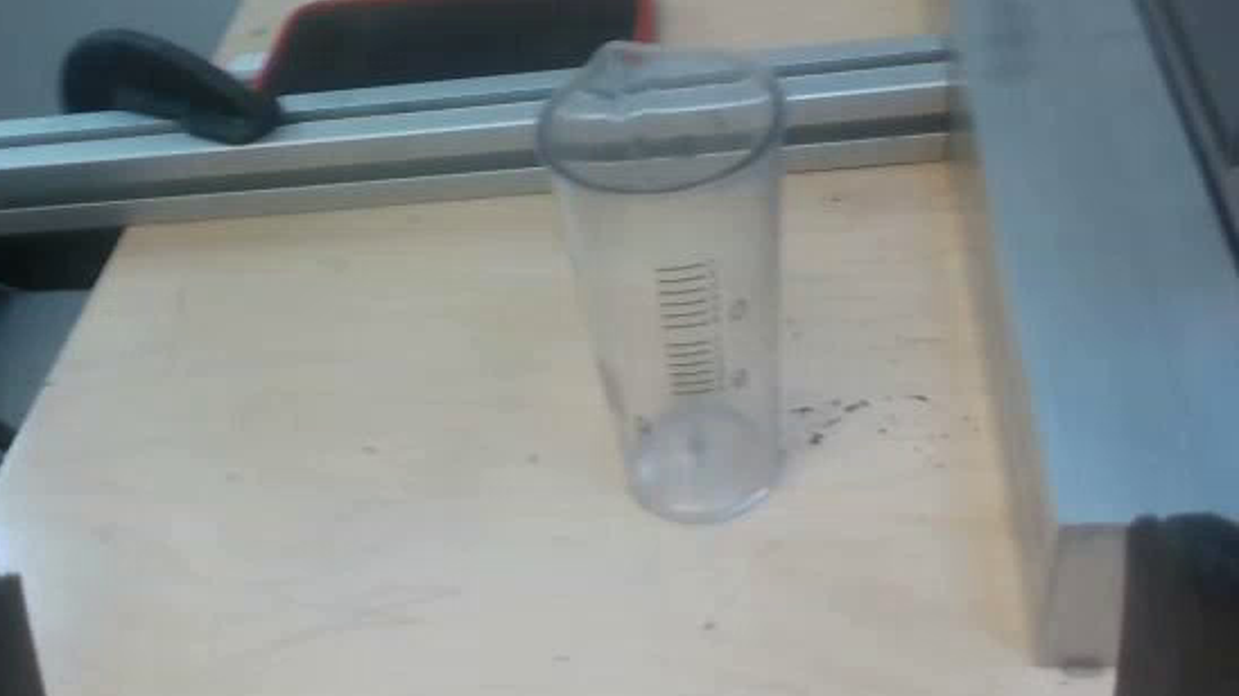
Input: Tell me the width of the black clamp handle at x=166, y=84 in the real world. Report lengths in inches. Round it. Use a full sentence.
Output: To fit around the black clamp handle at x=166, y=84, the fingers should spread 1 inch.
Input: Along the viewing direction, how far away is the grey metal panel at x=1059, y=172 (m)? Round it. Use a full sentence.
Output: The grey metal panel at x=1059, y=172 appears at a camera distance of 0.35 meters.
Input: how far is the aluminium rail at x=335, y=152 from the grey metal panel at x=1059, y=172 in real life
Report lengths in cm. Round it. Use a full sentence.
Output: The vector from the grey metal panel at x=1059, y=172 to the aluminium rail at x=335, y=152 has a length of 23 centimeters.
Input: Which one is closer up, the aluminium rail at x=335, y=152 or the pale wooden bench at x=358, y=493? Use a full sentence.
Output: Of the pale wooden bench at x=358, y=493 and the aluminium rail at x=335, y=152, the one nearer the lens is the pale wooden bench.
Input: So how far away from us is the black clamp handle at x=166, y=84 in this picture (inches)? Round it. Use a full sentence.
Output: The estimated depth of the black clamp handle at x=166, y=84 from the camera is 18 inches.
